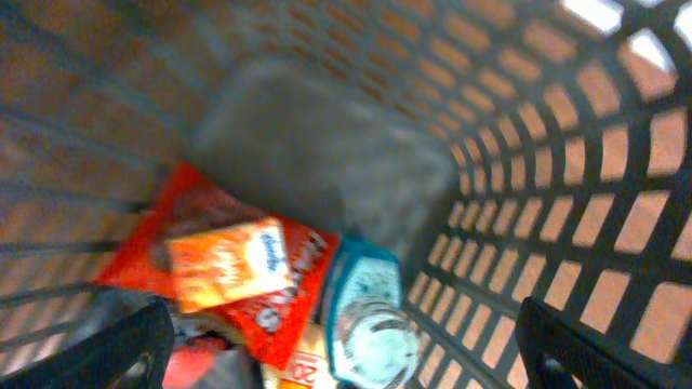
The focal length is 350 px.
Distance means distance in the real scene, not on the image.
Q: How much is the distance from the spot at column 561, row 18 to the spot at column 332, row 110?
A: around 7.7 inches
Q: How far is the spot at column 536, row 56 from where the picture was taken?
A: around 6.8 inches
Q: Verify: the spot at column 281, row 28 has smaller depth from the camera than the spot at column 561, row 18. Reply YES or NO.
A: NO
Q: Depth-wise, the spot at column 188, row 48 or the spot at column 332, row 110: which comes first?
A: the spot at column 188, row 48
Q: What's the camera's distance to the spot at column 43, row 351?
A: around 10.4 inches
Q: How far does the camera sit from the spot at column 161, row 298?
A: around 10.2 inches
